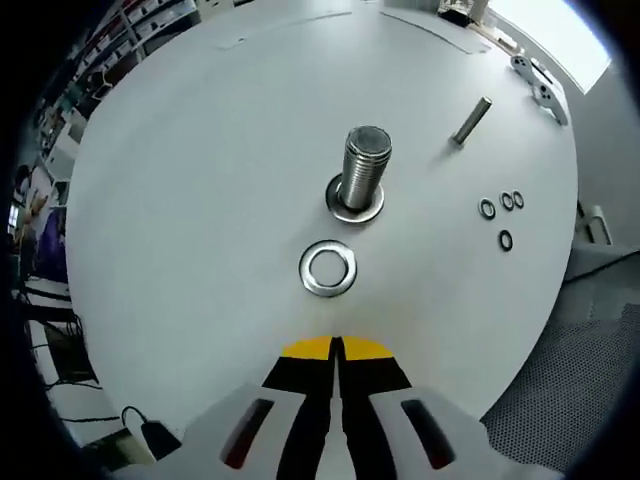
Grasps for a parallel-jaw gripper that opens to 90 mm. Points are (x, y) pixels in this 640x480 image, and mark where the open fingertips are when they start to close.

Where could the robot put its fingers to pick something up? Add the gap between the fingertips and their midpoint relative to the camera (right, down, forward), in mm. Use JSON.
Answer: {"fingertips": [[321, 171], [399, 192]], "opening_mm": 42, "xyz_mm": [14, -32, 105]}

